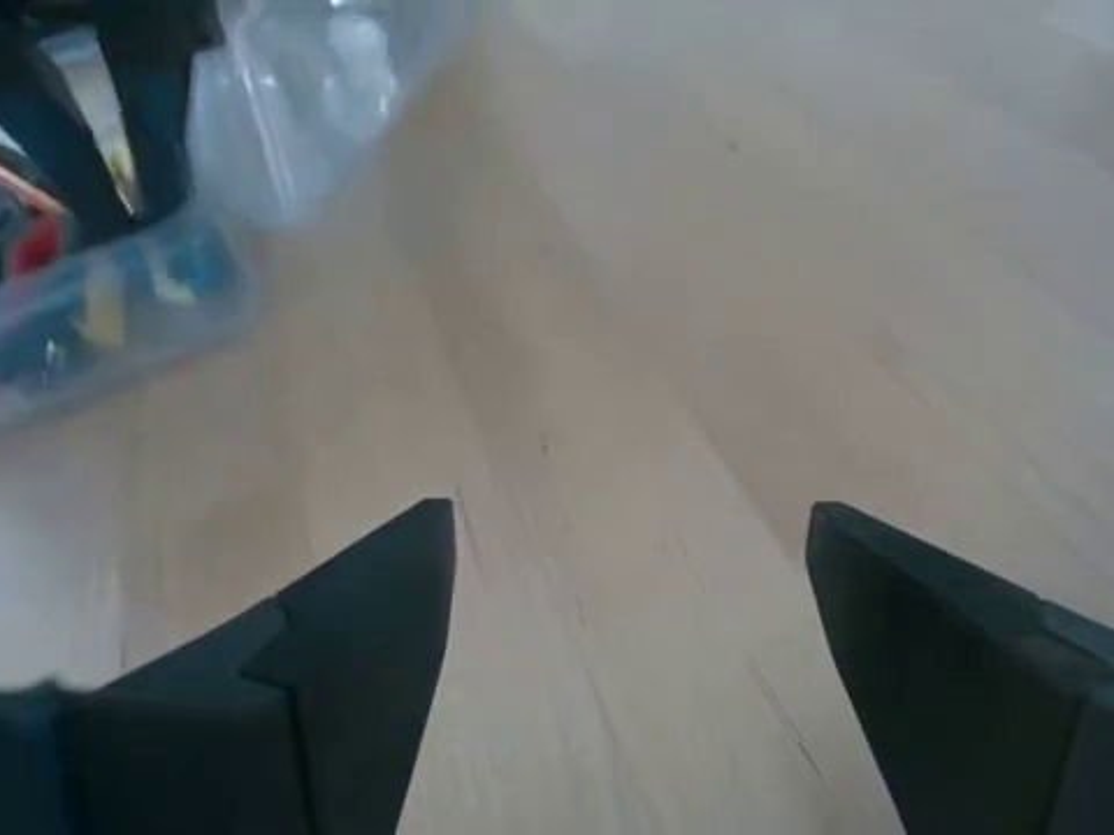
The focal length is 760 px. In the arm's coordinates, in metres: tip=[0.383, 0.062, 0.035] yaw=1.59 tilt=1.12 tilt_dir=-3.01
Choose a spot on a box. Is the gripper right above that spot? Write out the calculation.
Box: pixel (54, 302)
Going straight down, the gripper lands at: (688, 682)
Error right in the picture ~ -0.164 m
Error up in the picture ~ 0.108 m
Picture right, in the arm's axes = (cos(yaw), sin(yaw)) = (cos(1.59), sin(1.59)) = (-0.019, 1.000)
Picture up, in the arm's axes = (-sin(yaw), cos(yaw)) = (-1.000, -0.019)
Move = error right * picture right + error up * picture up = -0.164 * (-0.019, 1.000) + 0.108 * (-1.000, -0.019) = (-0.105, -0.166) m
Goal = tip + move = (0.383, 0.062) + (-0.105, -0.166) = (0.278, -0.104) m
Length of the move = sqrt((-0.105)**2 + (-0.166)**2) = 0.196 m
Lined up (within 0.02 m)? 0.196 >= 0.02, so no
